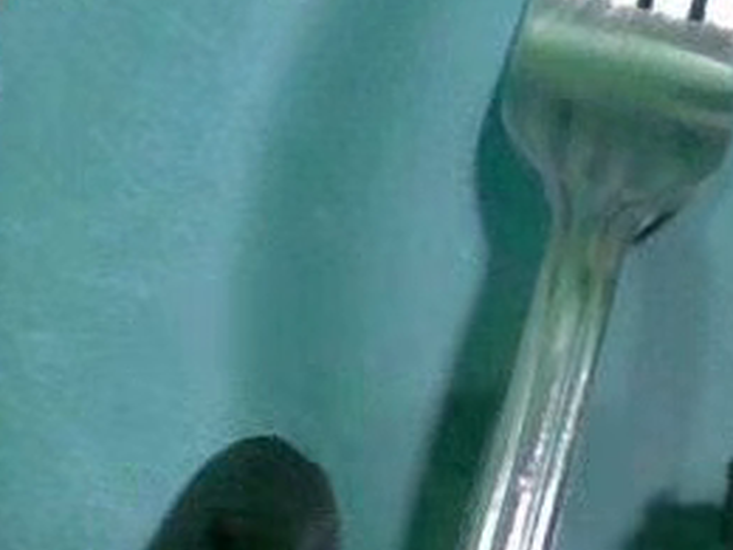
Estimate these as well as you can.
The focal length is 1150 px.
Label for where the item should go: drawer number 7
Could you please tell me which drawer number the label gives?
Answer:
The label gives drawer number 7.
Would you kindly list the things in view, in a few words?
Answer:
A fork, a teal surface, dark gripper fingertips
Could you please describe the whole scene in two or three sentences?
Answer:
A shiny fork with a ridged handle is seen close up on the right, against a teal background, with a dark shadow beside it. The tops of its tines are cut off by the edge of the photo. Dark shapes, probably the gripper's fingertips, poke in along the bottom.
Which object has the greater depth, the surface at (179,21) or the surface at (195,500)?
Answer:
Of the two, the surface at (179,21) and the surface at (195,500), the farther is the surface at (179,21).
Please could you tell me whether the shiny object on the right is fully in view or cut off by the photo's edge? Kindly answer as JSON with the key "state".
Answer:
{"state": "cut off"}
